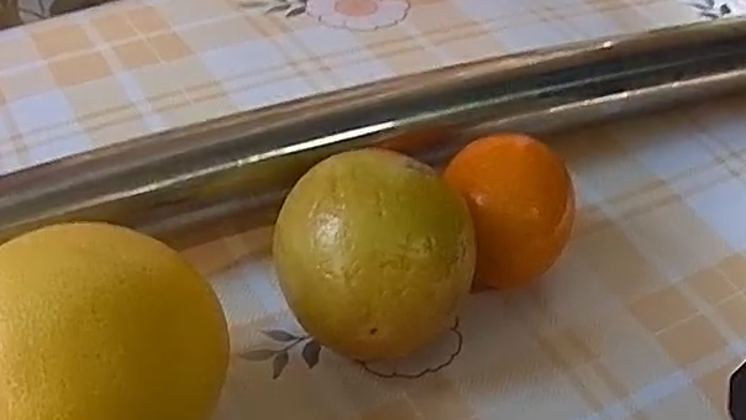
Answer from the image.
(1) If someone pokes the left side of the yellow-green fruit at (369, 242) from the camera's perspective, does it slide closer or farther with respect to the small orange at (514, 180)?
[a] farther
[b] closer
Solution: b
(2) If you kept only the pixel columns with index above width / 2, would the small orange at (514, 180) still be visible?
[a] no
[b] yes
Solution: b
